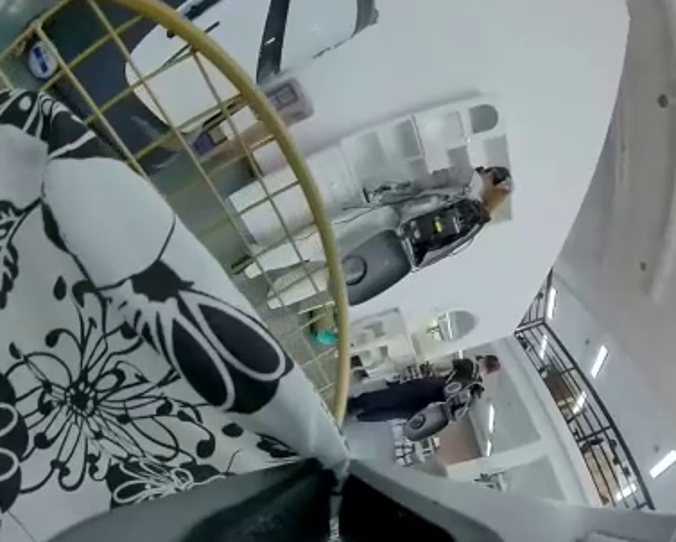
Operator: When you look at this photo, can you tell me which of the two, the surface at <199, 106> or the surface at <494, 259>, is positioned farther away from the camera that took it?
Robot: surface at <494, 259>
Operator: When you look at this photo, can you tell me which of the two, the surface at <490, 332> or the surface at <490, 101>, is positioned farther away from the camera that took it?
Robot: surface at <490, 332>
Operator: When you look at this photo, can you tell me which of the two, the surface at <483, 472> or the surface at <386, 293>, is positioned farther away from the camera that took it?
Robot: surface at <483, 472>
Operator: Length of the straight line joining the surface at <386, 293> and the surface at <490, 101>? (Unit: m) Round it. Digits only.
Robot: 1.7
